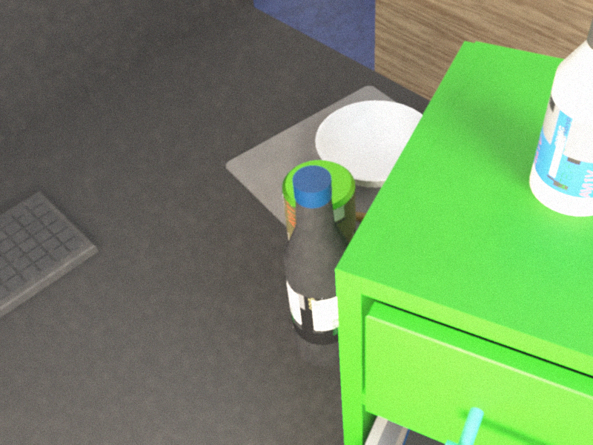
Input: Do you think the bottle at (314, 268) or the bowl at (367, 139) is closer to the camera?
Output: The bottle
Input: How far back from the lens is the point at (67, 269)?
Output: 78.3 cm
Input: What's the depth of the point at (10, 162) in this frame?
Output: 92.2 cm
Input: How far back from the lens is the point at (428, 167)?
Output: 44.5 cm
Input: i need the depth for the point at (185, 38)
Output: 108.6 cm
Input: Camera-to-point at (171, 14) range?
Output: 104.3 cm
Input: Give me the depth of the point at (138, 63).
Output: 104.7 cm
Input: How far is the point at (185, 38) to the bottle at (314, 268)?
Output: 63.6 cm
